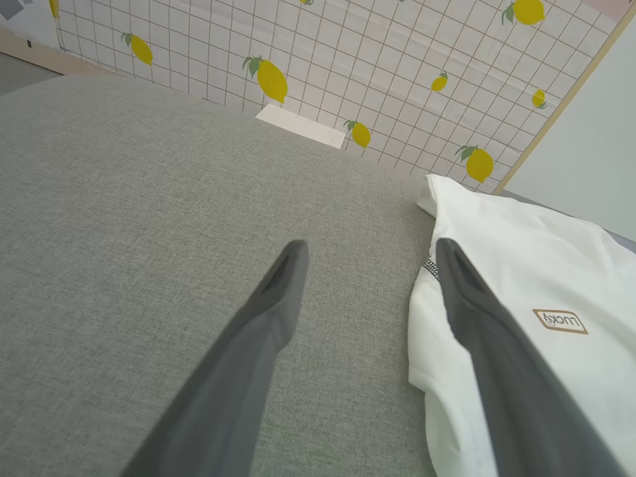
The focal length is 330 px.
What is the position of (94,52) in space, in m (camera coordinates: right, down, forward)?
(-0.565, -0.473, 0.861)

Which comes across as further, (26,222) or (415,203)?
(415,203)

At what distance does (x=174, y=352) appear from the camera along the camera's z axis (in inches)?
6.82

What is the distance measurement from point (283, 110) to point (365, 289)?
2.383ft

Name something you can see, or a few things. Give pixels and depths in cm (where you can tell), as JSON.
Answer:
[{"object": "garment", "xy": [585, 370]}, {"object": "lemon-patterned wall", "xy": [333, 53], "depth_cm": 73.1}]

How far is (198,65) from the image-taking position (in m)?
0.823

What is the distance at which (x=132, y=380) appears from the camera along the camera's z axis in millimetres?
161

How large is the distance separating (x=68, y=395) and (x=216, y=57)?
2.732 feet

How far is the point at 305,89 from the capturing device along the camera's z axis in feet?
2.629

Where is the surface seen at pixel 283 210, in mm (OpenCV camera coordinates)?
(-27, -23, 266)

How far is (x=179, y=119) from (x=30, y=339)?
0.756 feet

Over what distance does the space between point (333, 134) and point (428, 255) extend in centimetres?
62.8

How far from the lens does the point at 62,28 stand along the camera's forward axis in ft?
2.741

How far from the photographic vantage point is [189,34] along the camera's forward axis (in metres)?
0.780

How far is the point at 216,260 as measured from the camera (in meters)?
0.217

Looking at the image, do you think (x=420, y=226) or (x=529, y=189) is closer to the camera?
(x=420, y=226)

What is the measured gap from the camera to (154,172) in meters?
0.261
